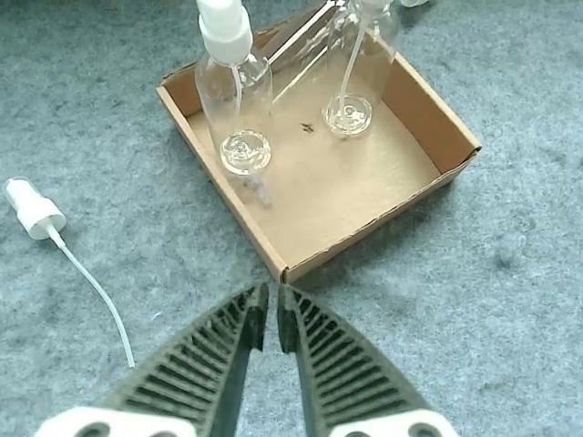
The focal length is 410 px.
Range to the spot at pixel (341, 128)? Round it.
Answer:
Around 30 centimeters.
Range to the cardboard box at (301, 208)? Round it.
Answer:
Around 28 centimeters.
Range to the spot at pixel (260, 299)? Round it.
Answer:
Around 12 centimeters.
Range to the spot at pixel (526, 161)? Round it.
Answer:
Around 30 centimeters.
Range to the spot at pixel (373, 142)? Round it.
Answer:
Around 30 centimeters.
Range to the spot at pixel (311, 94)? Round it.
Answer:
Around 32 centimeters.
